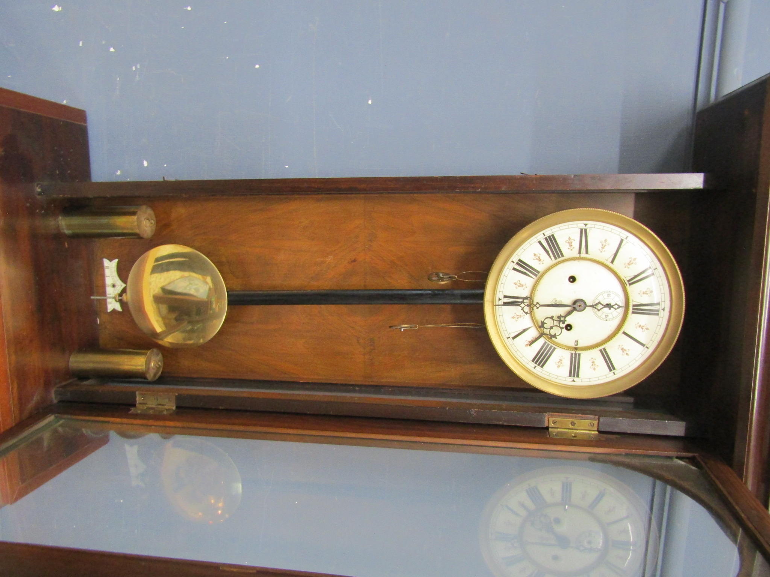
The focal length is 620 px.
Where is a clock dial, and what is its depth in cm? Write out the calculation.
Location: (584, 302)
Edges: (486, 316), (683, 290)
Span in the image = sqrt((683 - 486)^2 + (316 - 290)^2) = 199 px
Actual span ≈ 19.8 cm
Depth = focal length * actual span / span in the image = 620 * 19.8 / 199 = 61.7 cm
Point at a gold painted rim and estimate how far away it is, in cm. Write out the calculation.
Location: (647, 362)
Edges: (485, 314), (684, 292)
Span in the image = sqrt((684 - 485)^2 + (314 - 292)^2) = 200 px
Actual span ≈ 19.9 cm
Depth = focal length * actual span / span in the image = 620 * 19.9 / 200 = 61.7 cm
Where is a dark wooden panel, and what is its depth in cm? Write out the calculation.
Location: (370, 186)
Edges: (38, 191), (698, 182)
Span in the image = sqrt((698 - 38)^2 + (191 - 182)^2) = 660 px
Actual span ≈ 64.7 cm
Depth = focal length * actual span / span in the image = 620 * 64.7 / 660 = 60.8 cm
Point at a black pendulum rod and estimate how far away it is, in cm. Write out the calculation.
Location: (356, 295)
Edges: (227, 298), (481, 295)
Span in the image = sqrt((481 - 227)^2 + (298 - 295)^2) = 254 px
Actual span ≈ 27.0 cm
Depth = focal length * actual span / span in the image = 620 * 27.0 / 254 = 65.9 cm
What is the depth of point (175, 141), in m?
0.713
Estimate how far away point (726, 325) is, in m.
0.577
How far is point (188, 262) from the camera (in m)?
0.690
